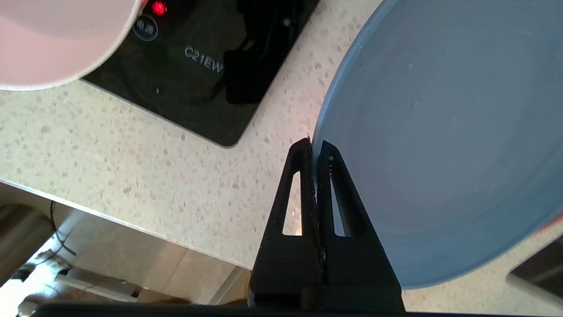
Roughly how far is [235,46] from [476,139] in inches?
6.24

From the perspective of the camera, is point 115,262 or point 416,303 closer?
point 416,303

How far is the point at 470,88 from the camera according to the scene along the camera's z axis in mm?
162

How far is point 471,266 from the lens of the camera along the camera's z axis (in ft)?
0.663

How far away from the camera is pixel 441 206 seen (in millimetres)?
198

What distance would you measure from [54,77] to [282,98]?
11.0cm

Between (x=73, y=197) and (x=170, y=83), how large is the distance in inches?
4.62

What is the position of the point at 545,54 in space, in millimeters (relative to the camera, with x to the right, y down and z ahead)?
(145, -59, 157)

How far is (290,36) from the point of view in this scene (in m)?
0.152

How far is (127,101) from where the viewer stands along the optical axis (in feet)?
0.542

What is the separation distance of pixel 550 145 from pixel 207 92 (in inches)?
8.64

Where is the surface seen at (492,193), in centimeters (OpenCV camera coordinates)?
(14.6, 2.3, 19.8)

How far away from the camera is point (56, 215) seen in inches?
50.85

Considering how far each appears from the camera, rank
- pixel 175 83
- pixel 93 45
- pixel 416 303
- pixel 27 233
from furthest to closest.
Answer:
pixel 27 233
pixel 416 303
pixel 175 83
pixel 93 45

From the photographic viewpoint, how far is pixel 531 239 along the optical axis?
0.254 metres

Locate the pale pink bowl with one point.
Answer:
(52, 39)

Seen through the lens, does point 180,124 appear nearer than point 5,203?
Yes

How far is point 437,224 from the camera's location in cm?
20.2
